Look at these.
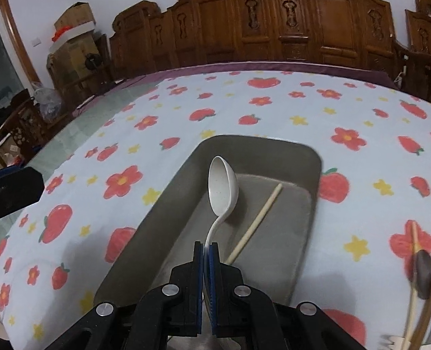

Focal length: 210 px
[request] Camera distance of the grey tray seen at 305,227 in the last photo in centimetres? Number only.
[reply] 17.8
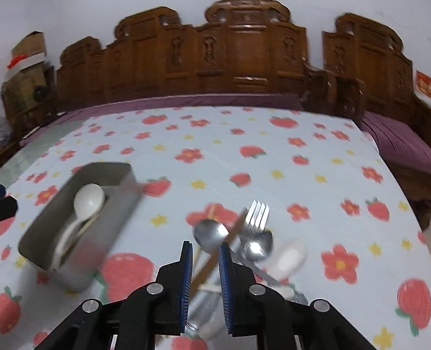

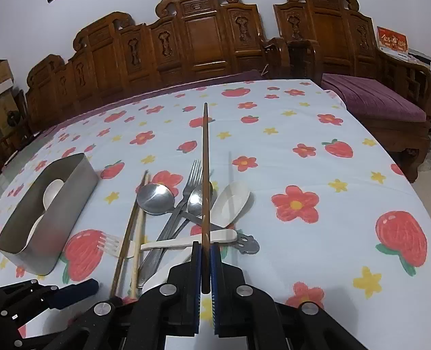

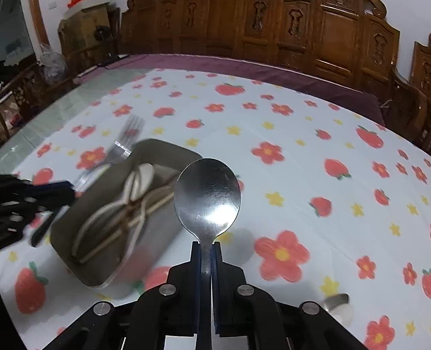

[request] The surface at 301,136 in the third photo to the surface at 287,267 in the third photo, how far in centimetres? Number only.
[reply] 23.2
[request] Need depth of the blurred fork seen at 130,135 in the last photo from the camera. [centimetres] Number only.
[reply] 41.4
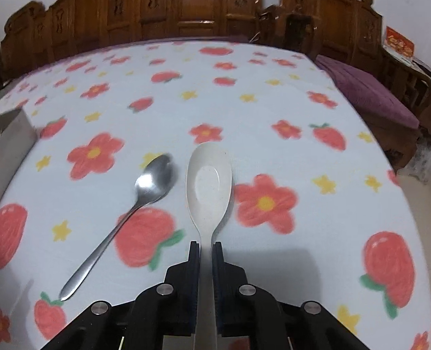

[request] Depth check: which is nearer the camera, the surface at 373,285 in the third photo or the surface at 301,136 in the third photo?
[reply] surface at 373,285 in the third photo
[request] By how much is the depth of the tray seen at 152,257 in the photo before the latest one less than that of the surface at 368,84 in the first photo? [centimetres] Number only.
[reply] 18.8
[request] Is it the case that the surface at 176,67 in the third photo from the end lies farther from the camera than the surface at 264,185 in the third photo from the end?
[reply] Yep.
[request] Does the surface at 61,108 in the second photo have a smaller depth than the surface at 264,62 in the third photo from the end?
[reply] Nope.
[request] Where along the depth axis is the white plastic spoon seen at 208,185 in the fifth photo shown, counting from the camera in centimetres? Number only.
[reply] 14.7
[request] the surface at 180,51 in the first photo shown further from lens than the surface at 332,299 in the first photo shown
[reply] Yep.
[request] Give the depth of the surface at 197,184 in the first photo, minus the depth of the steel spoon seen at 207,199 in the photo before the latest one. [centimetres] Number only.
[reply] 8.9
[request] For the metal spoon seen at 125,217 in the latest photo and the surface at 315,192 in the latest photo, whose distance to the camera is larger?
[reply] surface at 315,192 in the latest photo
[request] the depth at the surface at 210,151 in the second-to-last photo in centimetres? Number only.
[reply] 36.0
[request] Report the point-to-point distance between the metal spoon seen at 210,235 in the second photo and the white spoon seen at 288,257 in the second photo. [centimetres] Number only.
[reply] 9.6
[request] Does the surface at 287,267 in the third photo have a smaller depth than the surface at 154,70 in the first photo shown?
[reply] Yep.
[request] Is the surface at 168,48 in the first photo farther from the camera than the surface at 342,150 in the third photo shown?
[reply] Yep.
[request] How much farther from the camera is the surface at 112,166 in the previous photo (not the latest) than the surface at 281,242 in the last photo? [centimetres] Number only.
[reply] 12.7
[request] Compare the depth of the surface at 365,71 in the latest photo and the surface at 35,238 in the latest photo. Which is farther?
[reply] surface at 365,71 in the latest photo
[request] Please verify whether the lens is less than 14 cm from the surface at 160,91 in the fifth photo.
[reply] Nope.
